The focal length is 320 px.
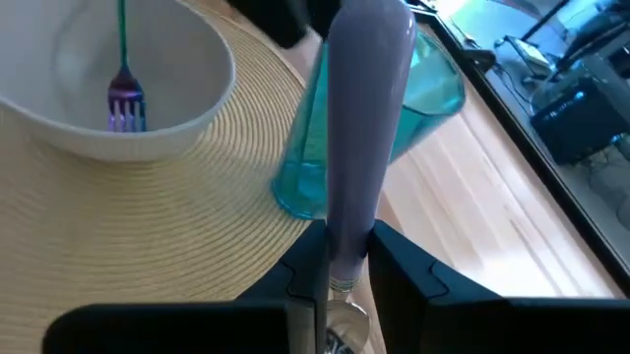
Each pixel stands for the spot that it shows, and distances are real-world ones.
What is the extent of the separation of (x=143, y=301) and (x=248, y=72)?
0.801 ft

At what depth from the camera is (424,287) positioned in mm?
62

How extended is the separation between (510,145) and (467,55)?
0.187m

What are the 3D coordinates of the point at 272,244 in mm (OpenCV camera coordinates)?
(-39, 54, 258)

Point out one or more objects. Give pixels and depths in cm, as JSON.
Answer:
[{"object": "spoon", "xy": [364, 117], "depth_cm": 5.7}, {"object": "white bowl", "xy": [59, 128], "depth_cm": 16.5}, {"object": "fork", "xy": [124, 98], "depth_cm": 23.6}, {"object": "round woven placemat", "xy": [148, 226], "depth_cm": 22.5}, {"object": "lavender handle", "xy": [346, 250], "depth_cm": 9.5}]

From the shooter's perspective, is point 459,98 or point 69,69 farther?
point 69,69

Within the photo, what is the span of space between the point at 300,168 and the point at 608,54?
131.76 inches

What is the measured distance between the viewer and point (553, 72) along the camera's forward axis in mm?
2997

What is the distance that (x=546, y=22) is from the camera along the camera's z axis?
3458mm

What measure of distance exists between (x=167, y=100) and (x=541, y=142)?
9.923 ft

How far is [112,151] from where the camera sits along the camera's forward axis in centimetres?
19.1

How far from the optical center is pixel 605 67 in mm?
2405

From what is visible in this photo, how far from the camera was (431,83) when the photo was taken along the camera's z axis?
200 millimetres

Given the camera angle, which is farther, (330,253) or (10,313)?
(10,313)

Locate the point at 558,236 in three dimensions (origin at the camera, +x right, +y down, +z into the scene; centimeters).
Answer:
(33.1, 8.2, 44.0)

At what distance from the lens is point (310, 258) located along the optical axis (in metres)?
0.076

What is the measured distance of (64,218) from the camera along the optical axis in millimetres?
206

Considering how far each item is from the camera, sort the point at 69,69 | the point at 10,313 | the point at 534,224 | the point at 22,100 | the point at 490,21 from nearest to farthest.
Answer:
the point at 10,313
the point at 22,100
the point at 69,69
the point at 534,224
the point at 490,21
